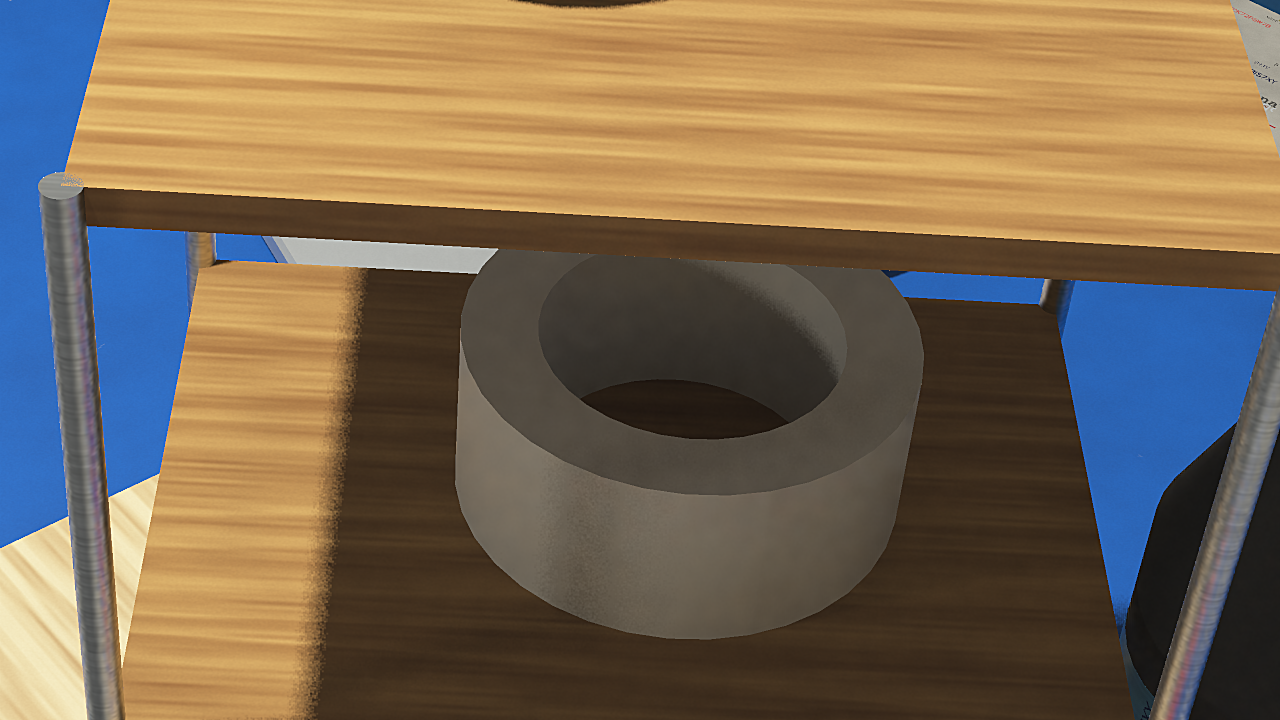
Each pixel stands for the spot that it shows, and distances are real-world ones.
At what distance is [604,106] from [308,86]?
5.9cm

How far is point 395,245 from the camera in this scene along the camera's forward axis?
3.250 ft

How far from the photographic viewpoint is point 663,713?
61.8 centimetres

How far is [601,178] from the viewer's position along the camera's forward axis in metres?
0.512

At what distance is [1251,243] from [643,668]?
0.192 meters

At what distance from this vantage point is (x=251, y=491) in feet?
2.179

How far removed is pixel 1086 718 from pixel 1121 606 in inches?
10.71

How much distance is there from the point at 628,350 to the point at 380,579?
9.8cm

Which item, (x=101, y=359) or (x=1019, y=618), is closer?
(x=1019, y=618)

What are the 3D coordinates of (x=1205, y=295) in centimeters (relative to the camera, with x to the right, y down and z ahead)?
(21.9, -2.5, 102.5)

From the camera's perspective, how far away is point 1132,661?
2.182 feet

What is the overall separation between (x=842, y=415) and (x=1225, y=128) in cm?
13.0

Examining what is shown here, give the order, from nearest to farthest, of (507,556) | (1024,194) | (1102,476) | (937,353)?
(1024,194), (507,556), (937,353), (1102,476)

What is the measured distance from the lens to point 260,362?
2.301 ft

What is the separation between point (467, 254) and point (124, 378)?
0.447ft

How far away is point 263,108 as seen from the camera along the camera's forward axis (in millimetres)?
521

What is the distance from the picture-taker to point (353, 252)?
98.6cm

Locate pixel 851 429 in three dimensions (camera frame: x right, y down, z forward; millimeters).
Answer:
(50, 16, 626)

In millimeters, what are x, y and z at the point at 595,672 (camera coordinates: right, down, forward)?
(-11, 74, 627)

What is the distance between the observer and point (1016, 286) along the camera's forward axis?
1.021 m

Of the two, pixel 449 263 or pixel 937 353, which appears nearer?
pixel 937 353

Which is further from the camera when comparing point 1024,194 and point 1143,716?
point 1143,716

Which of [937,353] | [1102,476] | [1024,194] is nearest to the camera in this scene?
[1024,194]
